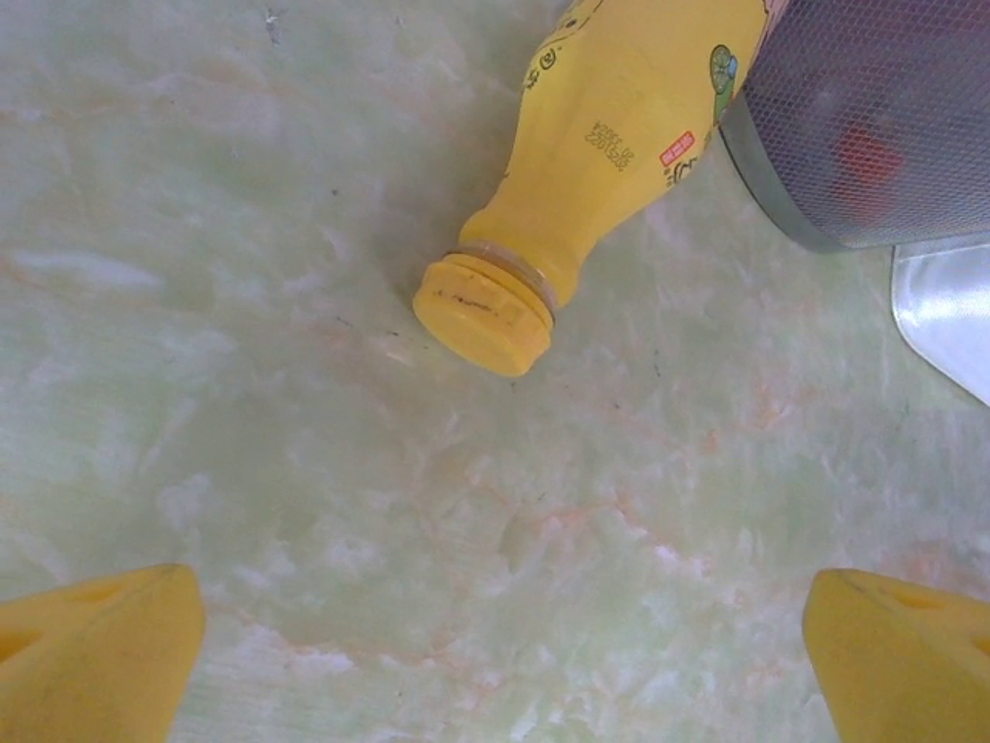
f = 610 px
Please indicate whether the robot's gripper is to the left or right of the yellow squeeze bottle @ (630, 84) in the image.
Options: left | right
left
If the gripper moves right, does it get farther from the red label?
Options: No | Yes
No
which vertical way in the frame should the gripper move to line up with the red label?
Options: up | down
up
